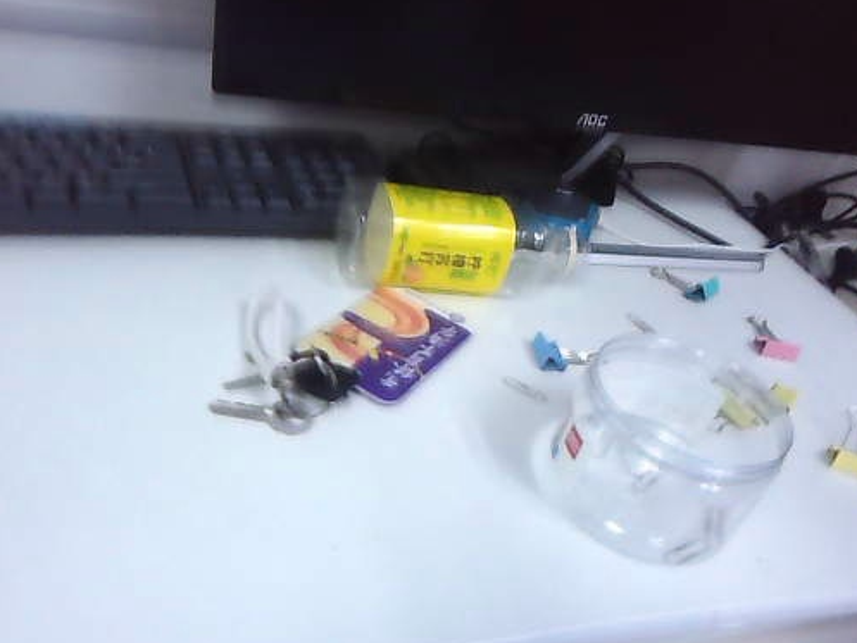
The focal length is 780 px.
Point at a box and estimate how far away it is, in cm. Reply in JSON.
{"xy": [669, 455], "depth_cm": 34.7}
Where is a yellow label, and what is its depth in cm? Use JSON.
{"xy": [452, 237], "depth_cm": 48.8}
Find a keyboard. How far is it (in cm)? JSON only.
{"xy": [73, 178], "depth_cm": 49.2}
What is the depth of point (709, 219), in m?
0.713
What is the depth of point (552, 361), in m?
0.485
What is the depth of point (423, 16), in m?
0.500
